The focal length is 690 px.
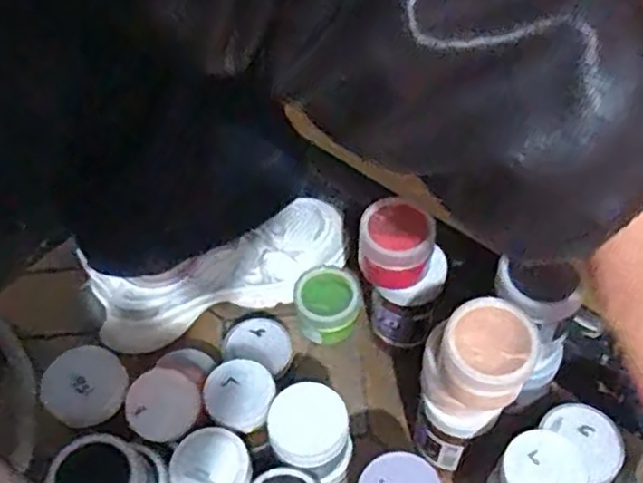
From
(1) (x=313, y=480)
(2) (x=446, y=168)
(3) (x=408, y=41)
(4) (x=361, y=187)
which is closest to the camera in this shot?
(3) (x=408, y=41)

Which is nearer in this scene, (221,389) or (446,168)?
(446,168)

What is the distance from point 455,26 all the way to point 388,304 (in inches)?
13.95

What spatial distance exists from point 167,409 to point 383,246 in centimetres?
20.9

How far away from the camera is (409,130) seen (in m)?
0.310

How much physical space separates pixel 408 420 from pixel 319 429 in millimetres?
142

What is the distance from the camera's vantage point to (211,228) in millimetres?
585

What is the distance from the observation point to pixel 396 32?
27.7cm

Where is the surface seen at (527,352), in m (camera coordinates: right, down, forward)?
(0.129, 0.070, 0.425)

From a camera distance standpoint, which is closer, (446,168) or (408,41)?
(408,41)

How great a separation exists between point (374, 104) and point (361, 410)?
15.02 inches

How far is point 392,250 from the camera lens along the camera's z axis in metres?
0.539

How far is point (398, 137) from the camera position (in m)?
0.316

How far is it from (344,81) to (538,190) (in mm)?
98

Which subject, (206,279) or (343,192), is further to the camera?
(343,192)

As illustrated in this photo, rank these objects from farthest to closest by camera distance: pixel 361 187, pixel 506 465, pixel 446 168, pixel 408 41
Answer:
1. pixel 361 187
2. pixel 506 465
3. pixel 446 168
4. pixel 408 41

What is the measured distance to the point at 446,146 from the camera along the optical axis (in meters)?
0.305

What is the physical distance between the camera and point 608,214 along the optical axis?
11.44 inches

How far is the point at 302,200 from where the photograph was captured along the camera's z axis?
0.696 metres

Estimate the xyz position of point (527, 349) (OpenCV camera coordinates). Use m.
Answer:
(0.131, 0.068, 0.428)

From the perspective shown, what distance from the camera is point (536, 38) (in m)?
0.271

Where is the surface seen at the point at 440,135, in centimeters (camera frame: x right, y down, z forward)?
(5.3, -4.7, 30.3)

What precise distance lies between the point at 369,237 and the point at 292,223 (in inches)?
5.76
